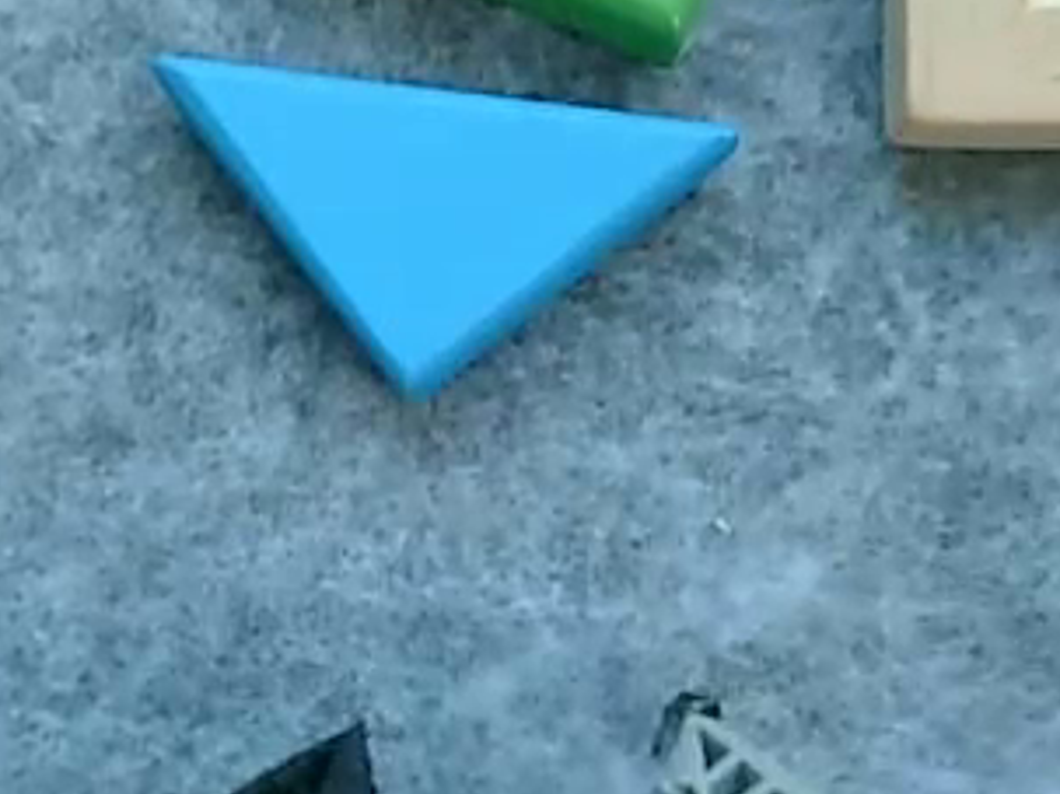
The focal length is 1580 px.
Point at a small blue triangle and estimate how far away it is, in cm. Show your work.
Location: (439, 194)
Edge pixels: (409, 393), (447, 88)
Apparent span = sqrt((447 - 409)^2 + (393 - 88)^2) = 307 px
Physical span ≈ 2.4 cm
Depth = focal length * physical span / apparent span = 1580 * 2.4 / 307 = 12.4 cm
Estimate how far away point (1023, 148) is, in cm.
13.0
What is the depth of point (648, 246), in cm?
13.0
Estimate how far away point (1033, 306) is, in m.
0.129
